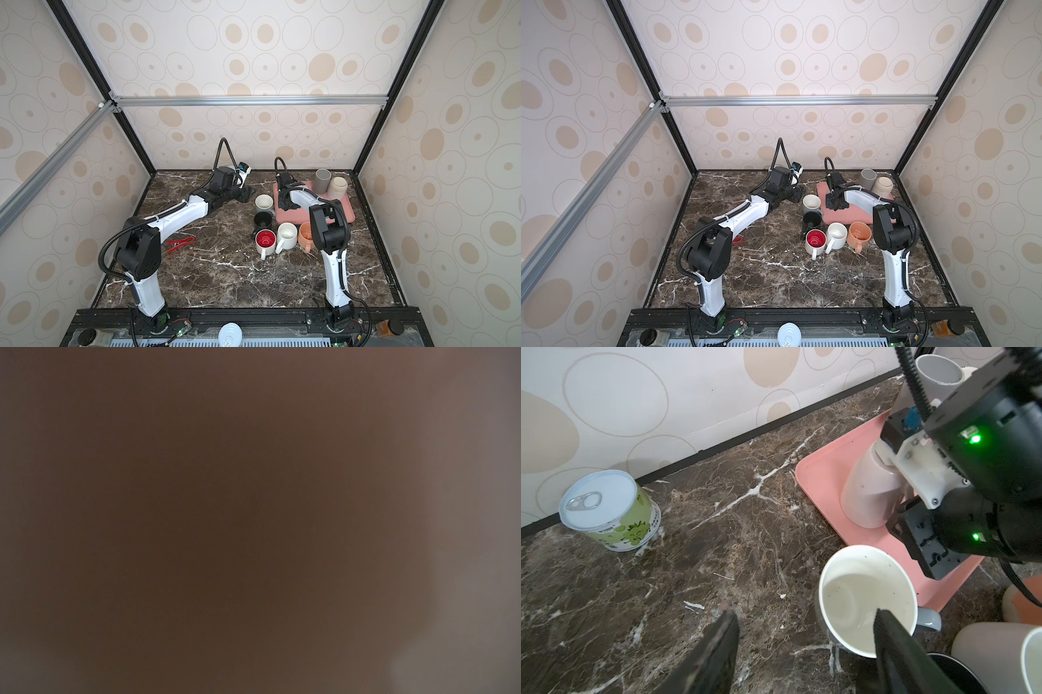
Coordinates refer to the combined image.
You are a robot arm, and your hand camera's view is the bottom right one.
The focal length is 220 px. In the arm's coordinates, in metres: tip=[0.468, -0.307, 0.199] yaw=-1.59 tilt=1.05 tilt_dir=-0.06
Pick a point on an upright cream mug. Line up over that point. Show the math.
Upright cream mug: at (865, 600)
Spot straight below the gripper: (793, 643)
Error right in the image ≈ 0.082 m
Error up in the image ≈ 0.039 m
Image right, in the arm's axes = (cos(yaw), sin(yaw)) = (cos(-1.59), sin(-1.59)) = (-0.019, -1.000)
Image up, in the arm's axes = (-sin(yaw), cos(yaw)) = (1.000, -0.019)
Move = error right × image right + error up × image up = 0.082 × (-0.019, -1.000) + 0.039 × (1.000, -0.019) = (0.037, -0.083) m
Goal = tip + move = (0.468, -0.307) + (0.037, -0.083) = (0.505, -0.390) m
Length of the move = √(0.037² + (-0.083)²) = 0.091 m
Lined up already (within 0.02 m)? 0.091 ≥ 0.02, so no
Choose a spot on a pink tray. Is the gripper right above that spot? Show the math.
Pink tray: at (821, 472)
Spot straight below the gripper: (793, 643)
Error right in the image ≈ 0.040 m
Error up in the image ≈ 0.224 m
Image right, in the arm's axes = (cos(yaw), sin(yaw)) = (cos(-1.59), sin(-1.59)) = (-0.019, -1.000)
Image up, in the arm's axes = (-sin(yaw), cos(yaw)) = (1.000, -0.019)
Move = error right × image right + error up × image up = 0.040 × (-0.019, -1.000) + 0.224 × (1.000, -0.019) = (0.223, -0.044) m
Goal = tip + move = (0.468, -0.307) + (0.223, -0.044) = (0.691, -0.351) m
Length of the move = √(0.223² + (-0.044)²) = 0.227 m
Lined up (within 0.02 m)? 0.227 ≥ 0.02, so no
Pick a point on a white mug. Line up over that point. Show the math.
White mug: at (867, 491)
Spot straight below the gripper: (793, 643)
Error right in the image ≈ 0.085 m
Error up in the image ≈ 0.146 m
Image right, in the arm's axes = (cos(yaw), sin(yaw)) = (cos(-1.59), sin(-1.59)) = (-0.019, -1.000)
Image up, in the arm's axes = (-sin(yaw), cos(yaw)) = (1.000, -0.019)
Move = error right × image right + error up × image up = 0.085 × (-0.019, -1.000) + 0.146 × (1.000, -0.019) = (0.144, -0.088) m
Goal = tip + move = (0.468, -0.307) + (0.144, -0.088) = (0.612, -0.395) m
Length of the move = √(0.144² + (-0.088)²) = 0.169 m
Lined up already (within 0.02 m)? 0.169 ≥ 0.02, so no
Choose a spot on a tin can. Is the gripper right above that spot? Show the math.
Tin can: at (610, 508)
Spot straight below the gripper: (793, 643)
Error right in the image ≈ -0.208 m
Error up in the image ≈ 0.118 m
Image right, in the arm's axes = (cos(yaw), sin(yaw)) = (cos(-1.59), sin(-1.59)) = (-0.019, -1.000)
Image up, in the arm's axes = (-sin(yaw), cos(yaw)) = (1.000, -0.019)
Move = error right × image right + error up × image up = -0.208 × (-0.019, -1.000) + 0.118 × (1.000, -0.019) = (0.122, 0.206) m
Goal = tip + move = (0.468, -0.307) + (0.122, 0.206) = (0.590, -0.101) m
Length of the move = √(0.122² + 0.206²) = 0.239 m
Lined up (within 0.02 m)? 0.239 ≥ 0.02, so no
